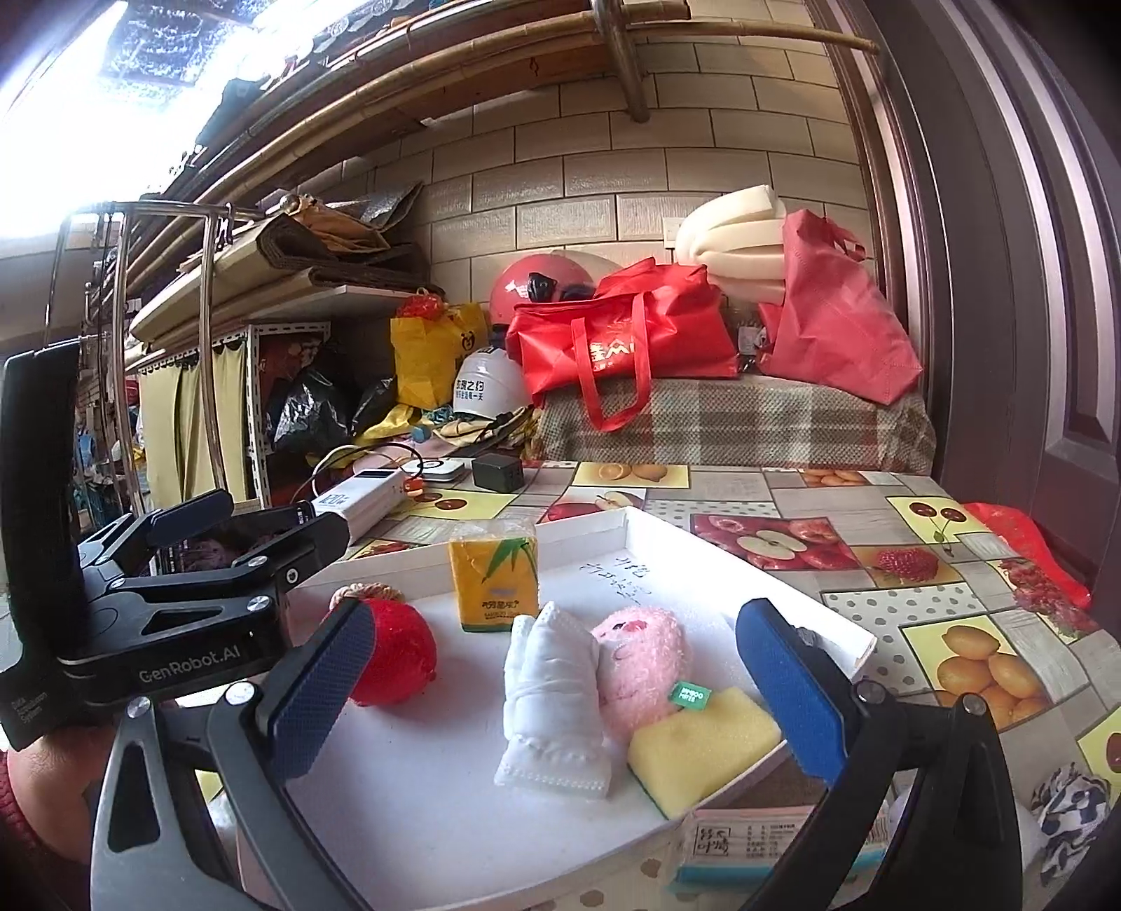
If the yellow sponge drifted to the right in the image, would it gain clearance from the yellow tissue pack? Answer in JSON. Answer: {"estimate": "yes"}
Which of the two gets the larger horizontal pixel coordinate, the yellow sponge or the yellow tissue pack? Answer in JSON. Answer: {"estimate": "the yellow sponge"}
